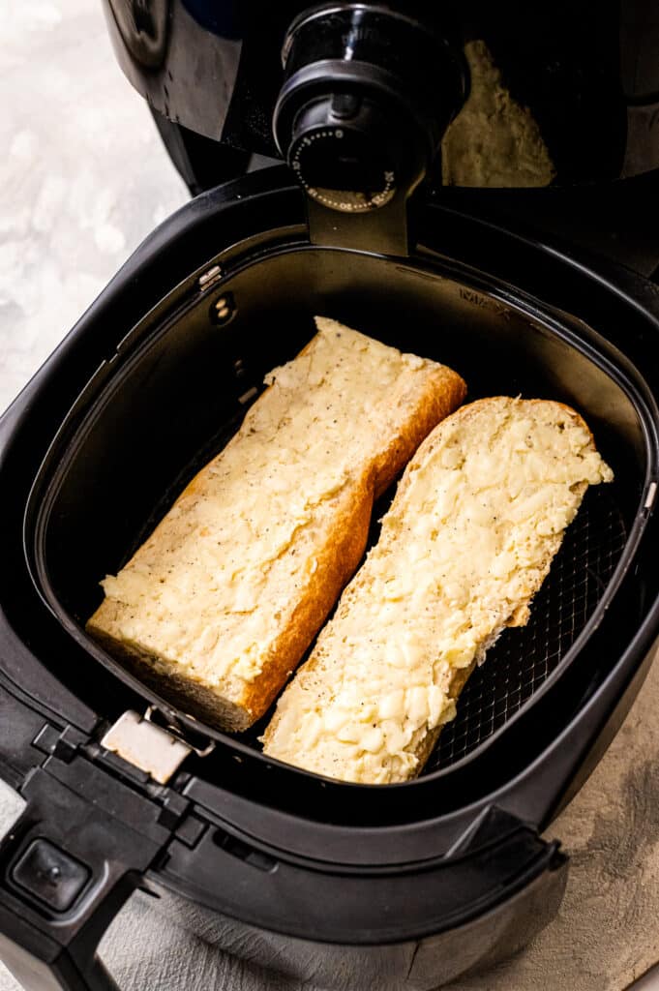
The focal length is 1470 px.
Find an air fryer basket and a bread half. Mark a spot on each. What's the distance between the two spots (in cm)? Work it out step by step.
Air fryer basket: pixel (224, 375), depth: about 56.3 cm
Bread half: pixel (272, 526), depth: about 53.2 cm
Difference across the image: about 6.0 cm
Depth difference = 56.3 - 53.2 = 3.1 cm
Straight-line distance = sqrt(difference across the image^2 + depth difference^2) = sqrt(6.0^2 + 3.1^2) = 6.8 cm
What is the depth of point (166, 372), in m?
0.526
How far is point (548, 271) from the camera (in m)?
0.503
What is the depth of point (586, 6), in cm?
41.6
